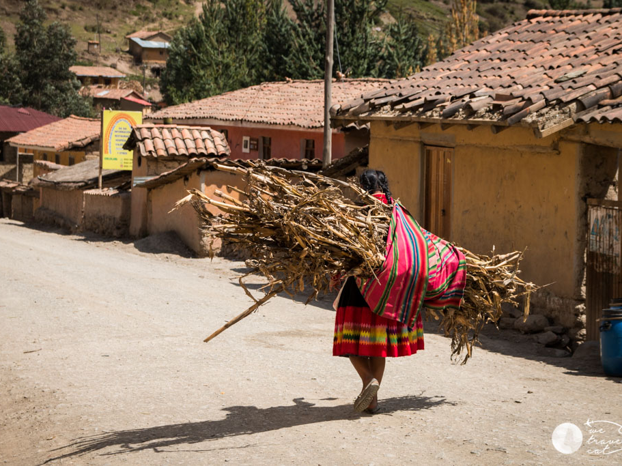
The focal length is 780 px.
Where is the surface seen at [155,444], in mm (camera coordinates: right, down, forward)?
(-995, 1353, 4986)

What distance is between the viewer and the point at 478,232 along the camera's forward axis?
10505mm

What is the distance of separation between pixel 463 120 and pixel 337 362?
3.86 meters

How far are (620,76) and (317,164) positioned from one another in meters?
8.18

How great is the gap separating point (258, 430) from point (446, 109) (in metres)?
6.02

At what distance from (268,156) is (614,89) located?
18776mm

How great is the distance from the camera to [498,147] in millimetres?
10015

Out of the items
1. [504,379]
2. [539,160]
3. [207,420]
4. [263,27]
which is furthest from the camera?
[263,27]

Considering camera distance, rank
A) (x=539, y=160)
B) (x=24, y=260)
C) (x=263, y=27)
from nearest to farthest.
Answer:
(x=539, y=160) < (x=24, y=260) < (x=263, y=27)

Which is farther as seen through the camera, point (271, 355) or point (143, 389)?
point (271, 355)

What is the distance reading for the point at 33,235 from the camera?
20.9 metres

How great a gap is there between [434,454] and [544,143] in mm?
5502

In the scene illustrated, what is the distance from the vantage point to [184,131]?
19164 millimetres

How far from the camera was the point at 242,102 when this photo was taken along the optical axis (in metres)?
28.5

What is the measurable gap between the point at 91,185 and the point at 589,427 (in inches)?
770

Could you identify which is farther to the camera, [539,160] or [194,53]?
[194,53]

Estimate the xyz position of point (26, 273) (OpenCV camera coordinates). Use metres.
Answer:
(-4.80, 0.68, 13.15)

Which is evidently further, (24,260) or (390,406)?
(24,260)

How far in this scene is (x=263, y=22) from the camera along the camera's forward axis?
4405 cm

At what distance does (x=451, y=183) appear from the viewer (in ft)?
36.1

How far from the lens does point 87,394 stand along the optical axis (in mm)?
6307

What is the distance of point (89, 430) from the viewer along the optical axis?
536cm

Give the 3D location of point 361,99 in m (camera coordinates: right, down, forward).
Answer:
(0.78, -2.06, 12.14)
